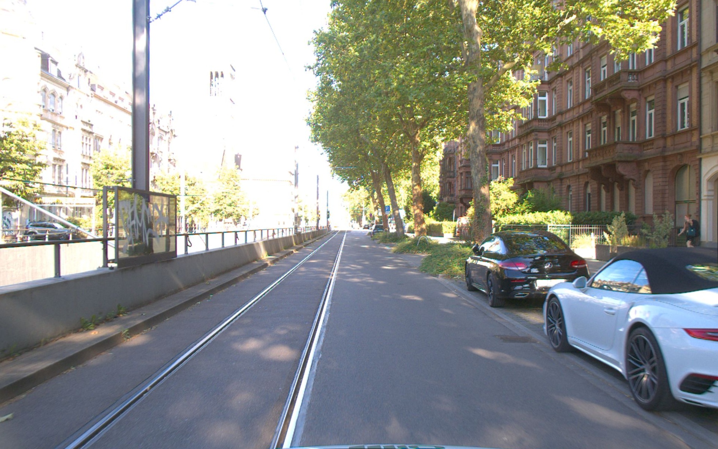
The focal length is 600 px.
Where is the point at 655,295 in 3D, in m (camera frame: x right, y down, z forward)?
(2.67, 0.66, 5.55)

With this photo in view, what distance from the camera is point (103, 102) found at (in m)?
74.9

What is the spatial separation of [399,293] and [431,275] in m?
5.30

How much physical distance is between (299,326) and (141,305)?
282 cm

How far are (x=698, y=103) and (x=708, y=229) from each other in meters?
5.56

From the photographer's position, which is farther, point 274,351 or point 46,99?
point 46,99

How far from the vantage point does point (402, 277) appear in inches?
704

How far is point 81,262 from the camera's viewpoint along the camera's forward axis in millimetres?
25805

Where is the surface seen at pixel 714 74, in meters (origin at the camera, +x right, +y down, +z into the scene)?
(15.51, -6.19, 26.77)

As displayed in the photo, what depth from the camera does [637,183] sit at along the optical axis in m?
33.3

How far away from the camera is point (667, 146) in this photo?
30.8m

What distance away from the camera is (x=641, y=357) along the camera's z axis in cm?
546

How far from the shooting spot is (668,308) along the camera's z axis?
504 cm

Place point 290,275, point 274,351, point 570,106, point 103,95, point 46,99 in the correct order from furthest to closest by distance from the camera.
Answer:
point 103,95 → point 46,99 → point 570,106 → point 290,275 → point 274,351

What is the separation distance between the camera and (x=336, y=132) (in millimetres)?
51735

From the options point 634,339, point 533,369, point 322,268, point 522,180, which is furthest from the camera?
point 522,180

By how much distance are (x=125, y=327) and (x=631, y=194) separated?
1284 inches

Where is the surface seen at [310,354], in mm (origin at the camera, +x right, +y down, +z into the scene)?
(-660, 1527, 7268)

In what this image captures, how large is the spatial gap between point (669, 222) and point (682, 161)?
148 inches

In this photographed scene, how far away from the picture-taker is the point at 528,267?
35.5ft

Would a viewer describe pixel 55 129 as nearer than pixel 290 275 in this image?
No

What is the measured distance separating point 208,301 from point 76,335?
4.38 metres

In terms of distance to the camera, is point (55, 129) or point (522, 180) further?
point (55, 129)
